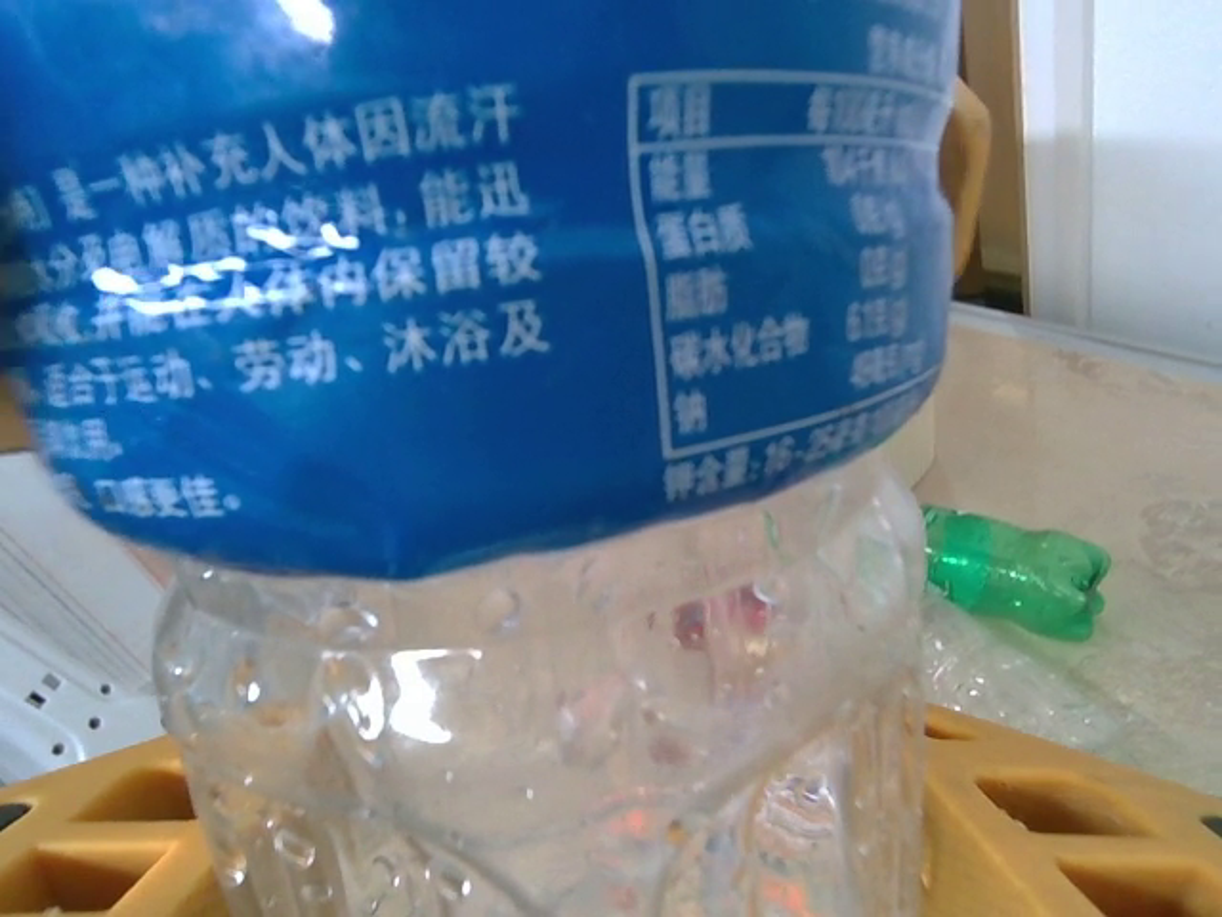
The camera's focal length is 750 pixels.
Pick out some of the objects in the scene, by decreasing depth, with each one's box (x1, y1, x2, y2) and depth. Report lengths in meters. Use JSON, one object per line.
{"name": "clear plastic bottle", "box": [922, 590, 1142, 755], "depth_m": 0.428}
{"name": "green plastic bottle", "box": [924, 506, 1111, 642], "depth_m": 0.426}

